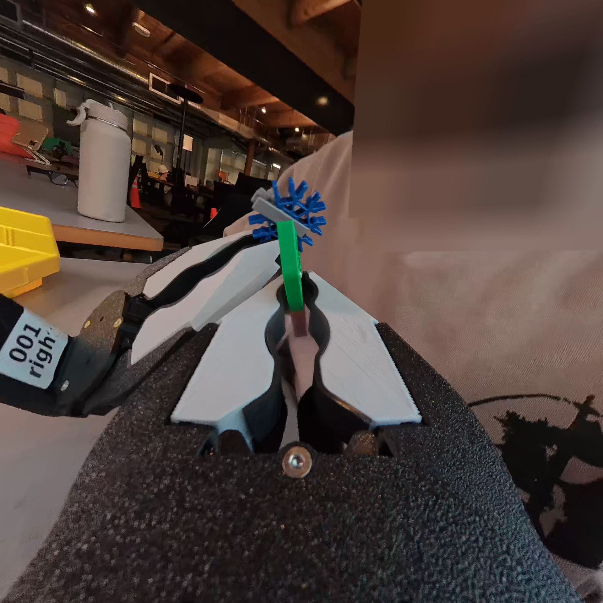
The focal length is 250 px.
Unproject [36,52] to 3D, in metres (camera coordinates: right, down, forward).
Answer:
(-4.407, -4.141, 4.204)

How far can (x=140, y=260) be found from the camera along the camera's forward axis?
25.46 inches

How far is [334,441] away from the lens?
25.0cm

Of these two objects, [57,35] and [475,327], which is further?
[57,35]

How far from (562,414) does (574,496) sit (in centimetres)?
4.7

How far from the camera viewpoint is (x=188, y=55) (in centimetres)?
463.3

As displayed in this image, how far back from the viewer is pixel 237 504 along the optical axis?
1.81 inches

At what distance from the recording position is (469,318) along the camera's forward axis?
0.655 feet

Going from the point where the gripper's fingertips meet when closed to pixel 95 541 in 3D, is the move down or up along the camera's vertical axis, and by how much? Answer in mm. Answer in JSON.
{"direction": "down", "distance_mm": 54}

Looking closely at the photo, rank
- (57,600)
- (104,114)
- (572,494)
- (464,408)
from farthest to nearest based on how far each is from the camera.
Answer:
1. (104,114)
2. (572,494)
3. (464,408)
4. (57,600)

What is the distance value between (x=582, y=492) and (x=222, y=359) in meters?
0.229

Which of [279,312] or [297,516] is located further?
[279,312]

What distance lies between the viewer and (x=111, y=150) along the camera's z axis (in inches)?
22.82

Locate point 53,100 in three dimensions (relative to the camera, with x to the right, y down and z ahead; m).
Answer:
(-4.467, -3.617, 4.564)

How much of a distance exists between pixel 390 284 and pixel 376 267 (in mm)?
24

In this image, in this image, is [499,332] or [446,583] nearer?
[446,583]

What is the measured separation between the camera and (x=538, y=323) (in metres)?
0.176

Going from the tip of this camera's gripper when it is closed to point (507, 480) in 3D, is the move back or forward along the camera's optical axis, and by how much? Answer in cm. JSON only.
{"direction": "back", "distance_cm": 10.0}

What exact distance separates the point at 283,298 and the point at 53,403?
0.154m

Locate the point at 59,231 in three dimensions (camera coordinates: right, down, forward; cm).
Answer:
(-46.1, -13.3, 48.2)

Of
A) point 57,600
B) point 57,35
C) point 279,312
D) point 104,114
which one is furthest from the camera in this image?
point 57,35

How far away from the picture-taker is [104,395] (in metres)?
0.125

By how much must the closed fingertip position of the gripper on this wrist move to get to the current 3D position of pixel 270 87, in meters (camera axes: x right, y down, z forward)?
(-0.456, -3.171, 3.613)

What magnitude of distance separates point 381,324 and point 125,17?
21.589 feet

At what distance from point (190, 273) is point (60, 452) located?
17.4 cm

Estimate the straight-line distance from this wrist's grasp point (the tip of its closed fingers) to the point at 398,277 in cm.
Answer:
12.3

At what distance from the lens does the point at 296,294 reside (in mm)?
113
